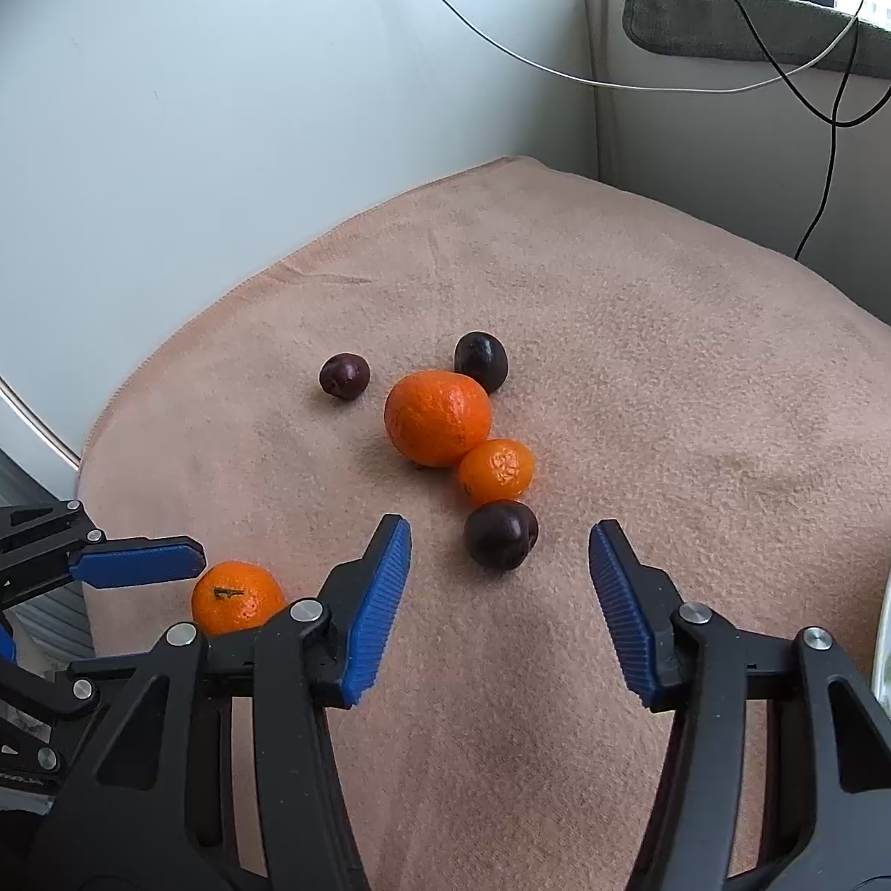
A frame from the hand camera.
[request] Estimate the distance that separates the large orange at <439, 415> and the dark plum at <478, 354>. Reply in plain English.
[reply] The Euclidean distance from the large orange at <439, 415> to the dark plum at <478, 354> measures 41 millimetres.
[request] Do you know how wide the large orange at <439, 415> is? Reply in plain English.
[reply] The large orange at <439, 415> is roughly 40 millimetres across.
